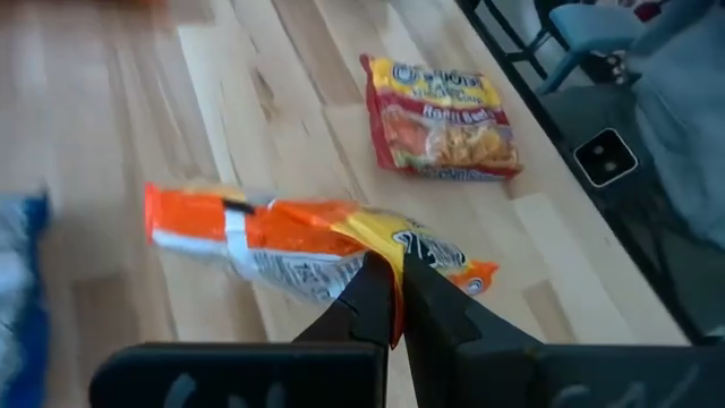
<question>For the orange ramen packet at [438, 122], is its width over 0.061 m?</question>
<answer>Yes.</answer>
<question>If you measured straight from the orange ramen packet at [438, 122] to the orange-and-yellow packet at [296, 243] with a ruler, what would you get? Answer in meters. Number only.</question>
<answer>0.205</answer>
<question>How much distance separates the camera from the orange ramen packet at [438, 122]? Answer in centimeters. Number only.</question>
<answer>28.6</answer>
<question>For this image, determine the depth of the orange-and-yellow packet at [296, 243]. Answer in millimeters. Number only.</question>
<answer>113</answer>
